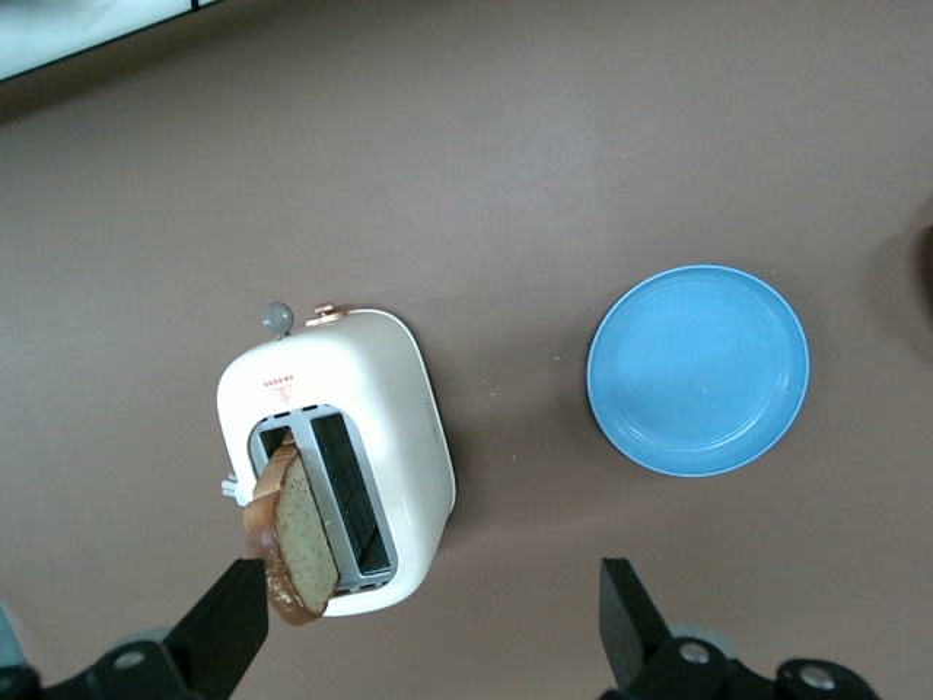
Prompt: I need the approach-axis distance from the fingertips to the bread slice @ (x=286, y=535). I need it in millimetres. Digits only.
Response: 197

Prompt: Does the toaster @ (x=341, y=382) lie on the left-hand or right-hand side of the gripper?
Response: left

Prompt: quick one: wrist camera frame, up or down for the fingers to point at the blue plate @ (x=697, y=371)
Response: up

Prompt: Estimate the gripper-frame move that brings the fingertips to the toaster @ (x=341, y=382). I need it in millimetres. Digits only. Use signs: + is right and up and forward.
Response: -83, 22, 244

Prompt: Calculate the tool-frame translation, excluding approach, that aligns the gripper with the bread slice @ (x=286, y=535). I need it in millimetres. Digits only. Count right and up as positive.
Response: -111, -72

